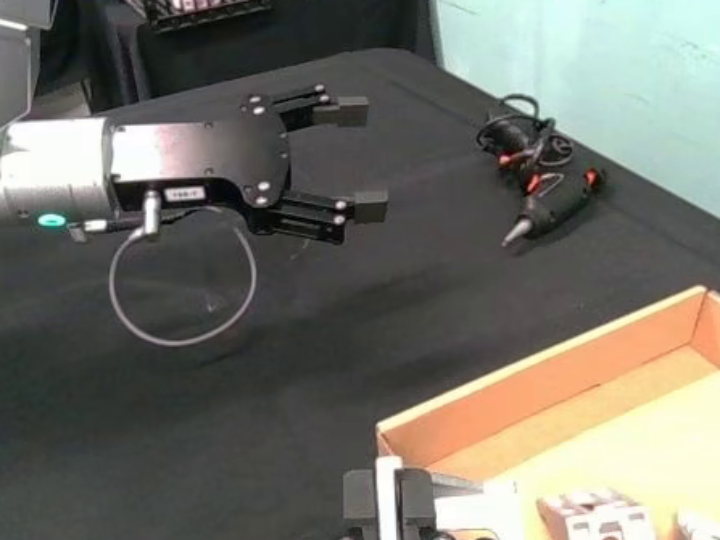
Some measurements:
What distance separates the spot at (511, 436) from the camera? (Unit: cm) Number only.
32.5
Is the spot at (558, 282) set back farther from the camera than the spot at (305, 0)?
No.
What's the as-the-crow-flies distance from the spot at (393, 39) to the spot at (173, 36)? (Unit: cm) Number only.
42.3
